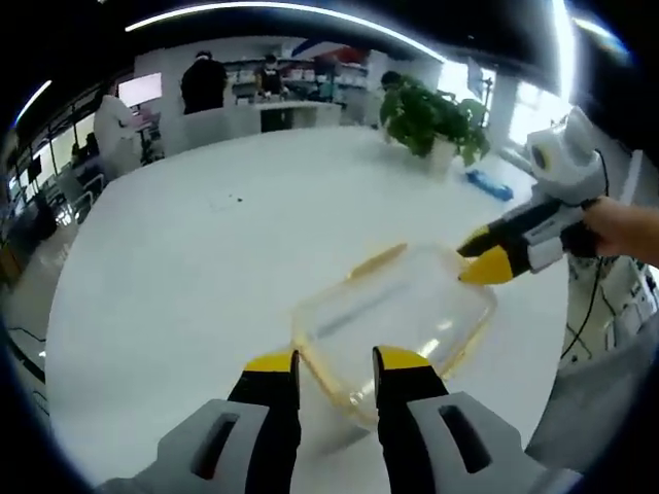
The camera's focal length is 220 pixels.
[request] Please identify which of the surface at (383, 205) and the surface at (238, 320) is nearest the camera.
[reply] surface at (238, 320)
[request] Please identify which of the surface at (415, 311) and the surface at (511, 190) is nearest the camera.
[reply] surface at (415, 311)
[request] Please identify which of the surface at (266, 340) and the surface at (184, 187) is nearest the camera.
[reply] surface at (266, 340)
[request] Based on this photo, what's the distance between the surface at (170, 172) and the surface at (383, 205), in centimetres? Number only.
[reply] 65.6
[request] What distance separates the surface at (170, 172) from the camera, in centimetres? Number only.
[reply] 52.6
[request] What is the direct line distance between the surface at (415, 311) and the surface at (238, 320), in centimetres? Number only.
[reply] 19.8
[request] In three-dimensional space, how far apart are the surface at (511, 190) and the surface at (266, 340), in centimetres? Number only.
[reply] 82.1
